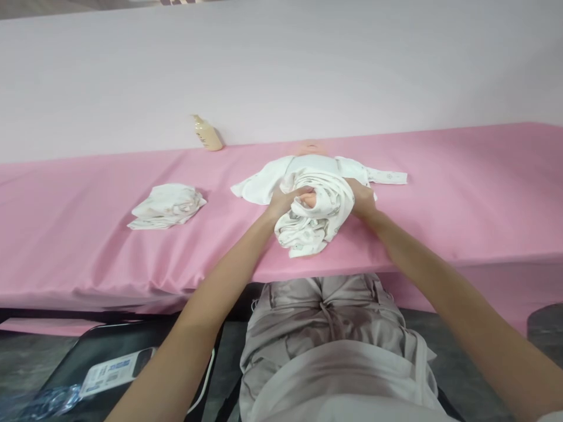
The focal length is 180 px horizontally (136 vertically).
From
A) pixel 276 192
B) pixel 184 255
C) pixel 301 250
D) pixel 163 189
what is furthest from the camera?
pixel 163 189

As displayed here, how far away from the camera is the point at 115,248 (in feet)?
1.49

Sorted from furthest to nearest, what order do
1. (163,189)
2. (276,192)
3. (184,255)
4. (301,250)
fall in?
(163,189), (184,255), (276,192), (301,250)

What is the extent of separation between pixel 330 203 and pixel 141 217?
1.513 feet

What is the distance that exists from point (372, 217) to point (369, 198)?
0.05m

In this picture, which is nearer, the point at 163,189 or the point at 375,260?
the point at 375,260

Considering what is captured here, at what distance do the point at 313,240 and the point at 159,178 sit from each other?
659 mm

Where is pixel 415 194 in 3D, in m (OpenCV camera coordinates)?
(0.344, -0.056, 0.422)

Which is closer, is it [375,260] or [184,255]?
[375,260]

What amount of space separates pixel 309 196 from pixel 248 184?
0.943 feet

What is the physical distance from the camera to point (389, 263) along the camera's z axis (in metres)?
0.29

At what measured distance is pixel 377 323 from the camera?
33.9 cm

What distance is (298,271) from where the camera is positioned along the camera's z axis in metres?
0.32

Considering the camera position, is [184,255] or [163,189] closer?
[184,255]

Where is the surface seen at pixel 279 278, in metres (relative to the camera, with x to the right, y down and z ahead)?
(-0.002, 0.155, 0.324)

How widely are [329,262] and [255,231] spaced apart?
0.15 metres

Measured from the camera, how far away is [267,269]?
333 millimetres

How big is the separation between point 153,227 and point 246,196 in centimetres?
23.5

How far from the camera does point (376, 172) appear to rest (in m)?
0.48

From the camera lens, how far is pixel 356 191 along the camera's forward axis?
31.1 centimetres

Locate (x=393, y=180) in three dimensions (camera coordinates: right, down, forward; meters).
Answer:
(0.313, -0.114, 0.469)

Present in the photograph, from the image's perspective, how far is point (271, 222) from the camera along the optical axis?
0.33 meters

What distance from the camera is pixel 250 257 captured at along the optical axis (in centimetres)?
31.7
